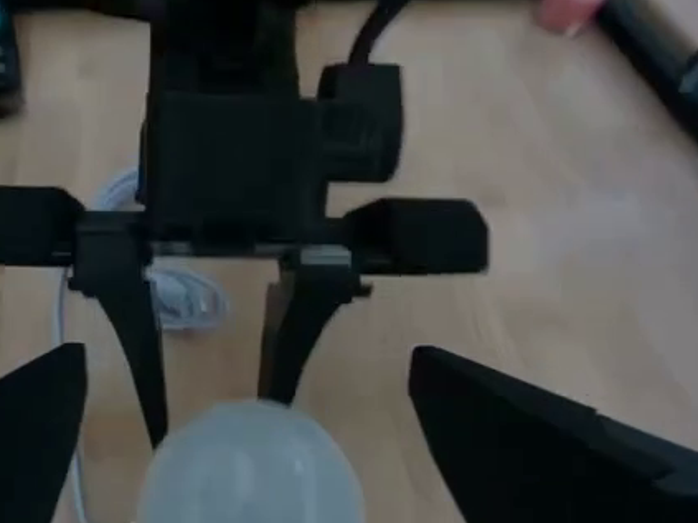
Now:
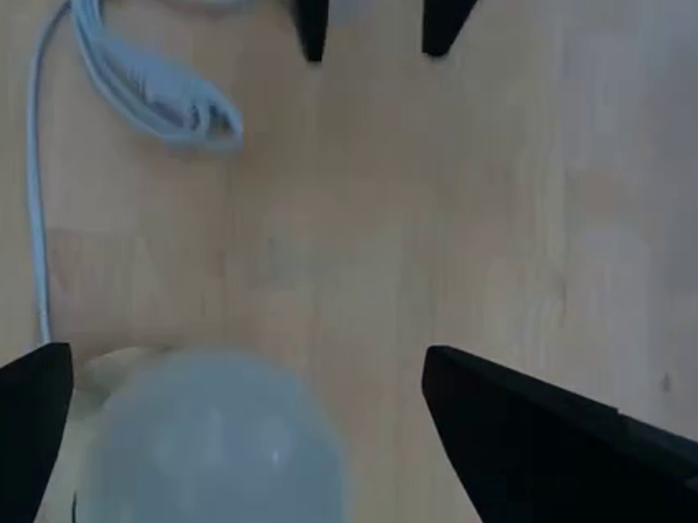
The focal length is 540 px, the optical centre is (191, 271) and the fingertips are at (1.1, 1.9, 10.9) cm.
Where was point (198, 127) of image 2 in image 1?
[193, 315]
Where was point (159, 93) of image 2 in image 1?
[164, 293]
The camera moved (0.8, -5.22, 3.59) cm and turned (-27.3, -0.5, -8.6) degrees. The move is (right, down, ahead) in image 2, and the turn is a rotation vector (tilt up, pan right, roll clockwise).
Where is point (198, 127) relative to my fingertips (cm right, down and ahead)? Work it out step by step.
Same point in image 1: (193, 315)
Lens distortion: small
With the camera's turn undone = (193, 315) rotated by (27.3, 0.5, 8.6) degrees = (212, 47)
Disparity in y = 47 - 127 = -80 px
Pixels from centre = 47 - 271 = -224 px
Depth = (focal length * move down - pixels from centre * move ahead) / disparity = (540 * (-5.22) - (-224) * 3.59) / (-80) = (-2818.8 - (-804.16)) / (-80) = -2014.64 / (-80) = 25.2 cm
Right of the camera = (x - centre x) * depth / focal length = (198 - 191) * 25.2 / 540 = 0.3 cm
Down from the camera = (y - centre y) * depth / focal length = (127 - 271) * 25.2 / 540 = -6.7 cm
Offset = (right, down, depth) - fingertips = (0.3, -6.7, 25.2) - (1.1, 1.9, 10.9) = (-0.8, -8.6, 14.3) cm
Between the fingers? no
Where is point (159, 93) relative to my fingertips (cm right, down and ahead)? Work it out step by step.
Same point in image 1: (164, 293)
Lens distortion: small
With the camera's turn undone = (164, 293) rotated by (27.3, 0.5, 8.6) degrees = (184, 16)
Disparity in y = 16 - 93 = -77 px
Pixels from centre = 16 - 271 = -255 px
Depth = (focal length * move down - pixels from centre * move ahead) / disparity = (540 * (-5.22) - (-255) * 3.59) / (-77) = (-2818.8 - (-915.45)) / (-77) = -1903.35 / (-77) = 24.7 cm
Right of the camera = (x - centre x) * depth / focal length = (159 - 191) * 24.7 / 540 = -1.5 cm
Down from the camera = (y - centre y) * depth / focal length = (93 - 271) * 24.7 / 540 = -8.1 cm
Offset = (right, down, depth) - fingertips = (-1.5, -8.1, 24.7) - (1.1, 1.9, 10.9) = (-2.6, -10.0, 13.8) cm
Between the fingers? no
